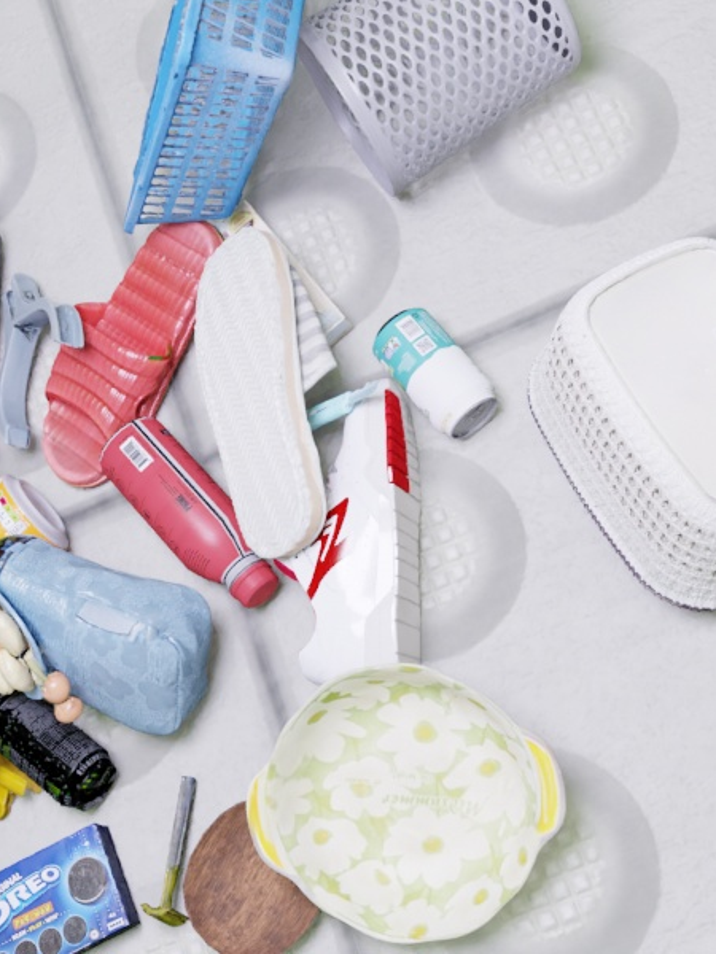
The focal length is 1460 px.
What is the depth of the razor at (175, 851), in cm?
108.3
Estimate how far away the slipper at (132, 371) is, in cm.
120.8
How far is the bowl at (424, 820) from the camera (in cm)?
101.2
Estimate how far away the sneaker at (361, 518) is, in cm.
109.5
